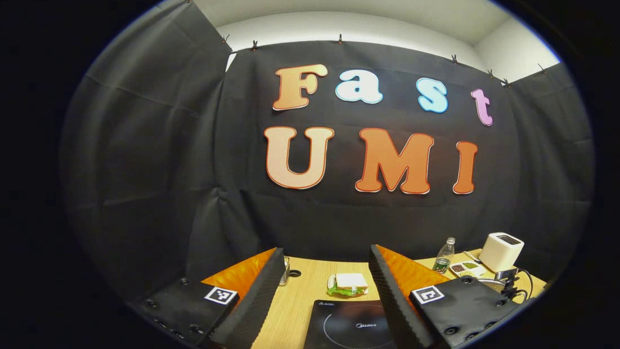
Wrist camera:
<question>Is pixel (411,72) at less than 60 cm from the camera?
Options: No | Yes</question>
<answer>No</answer>
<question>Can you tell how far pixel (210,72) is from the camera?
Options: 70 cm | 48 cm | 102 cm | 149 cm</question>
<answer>70 cm</answer>
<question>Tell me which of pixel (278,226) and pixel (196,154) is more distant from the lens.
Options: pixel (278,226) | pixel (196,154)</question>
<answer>pixel (278,226)</answer>
